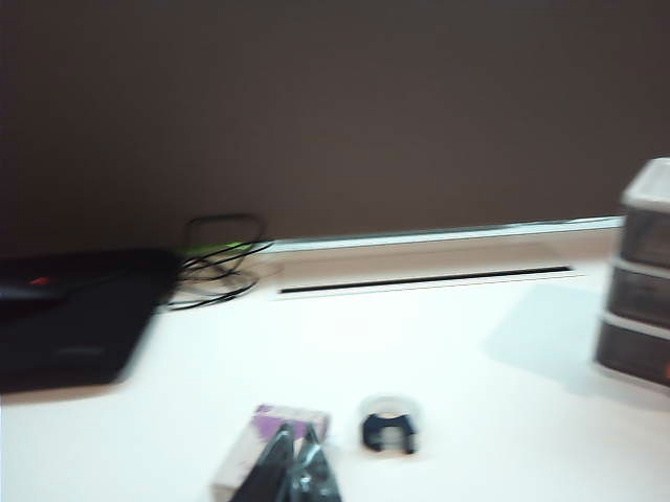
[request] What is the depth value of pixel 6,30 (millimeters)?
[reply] 532
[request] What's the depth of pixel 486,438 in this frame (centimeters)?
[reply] 34.6
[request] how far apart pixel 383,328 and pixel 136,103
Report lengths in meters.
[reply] 0.403
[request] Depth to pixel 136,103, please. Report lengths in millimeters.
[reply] 581
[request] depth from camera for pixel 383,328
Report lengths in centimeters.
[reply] 48.9
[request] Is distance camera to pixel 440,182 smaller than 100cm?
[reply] yes
